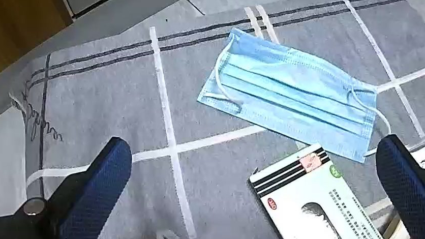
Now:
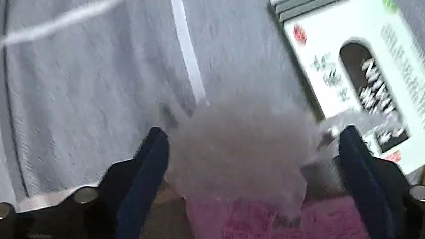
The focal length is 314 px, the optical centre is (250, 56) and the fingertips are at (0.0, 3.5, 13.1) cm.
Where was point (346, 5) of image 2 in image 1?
[304, 178]
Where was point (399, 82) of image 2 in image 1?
[344, 225]
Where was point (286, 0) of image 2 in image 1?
[262, 180]
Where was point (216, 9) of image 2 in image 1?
[205, 177]
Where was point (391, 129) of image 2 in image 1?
out of view
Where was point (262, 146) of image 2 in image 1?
out of view
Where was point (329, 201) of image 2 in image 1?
out of view
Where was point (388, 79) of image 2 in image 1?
[335, 225]
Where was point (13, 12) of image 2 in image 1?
[48, 153]
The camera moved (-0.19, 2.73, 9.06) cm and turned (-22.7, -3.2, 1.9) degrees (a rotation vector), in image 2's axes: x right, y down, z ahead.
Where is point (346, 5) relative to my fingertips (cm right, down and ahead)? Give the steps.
Same point in image 1: (304, 178)
Lens distortion: too large to triangulate
Depth ~ 17.4 cm
Right of the camera ~ 5.6 cm
Down from the camera ~ -2.9 cm
From the fingertips = (right, down, depth) - fingertips = (5.6, -2.9, 17.4) - (0.0, 3.5, 13.1) = (5.6, -6.4, 4.3) cm
If I closed now, would that point be between the fingertips? no
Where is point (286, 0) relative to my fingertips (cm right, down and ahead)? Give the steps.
Same point in image 1: (262, 180)
Lens distortion: too large to triangulate
Depth ~ 17.6 cm
Right of the camera = (x - centre x) * depth / focal length = (286 - 250) * 17.6 / 314 = 2.0 cm
Down from the camera = (y - centre y) * depth / focal length = (0 - 56) * 17.6 / 314 = -3.1 cm
From the fingertips = (right, down, depth) - fingertips = (2.0, -3.1, 17.6) - (0.0, 3.5, 13.1) = (2.0, -6.6, 4.5) cm
If I closed now, would that point be between the fingertips? no
